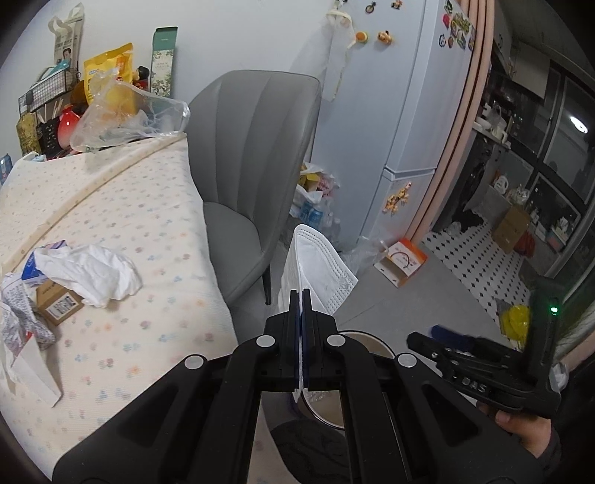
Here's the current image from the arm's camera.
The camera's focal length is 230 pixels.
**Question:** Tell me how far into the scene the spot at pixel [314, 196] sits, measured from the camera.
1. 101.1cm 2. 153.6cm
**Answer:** 1

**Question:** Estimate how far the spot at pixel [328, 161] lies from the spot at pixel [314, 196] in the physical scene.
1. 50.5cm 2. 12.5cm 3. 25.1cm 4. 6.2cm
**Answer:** 3

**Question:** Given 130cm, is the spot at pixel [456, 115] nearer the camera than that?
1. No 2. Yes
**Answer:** 2

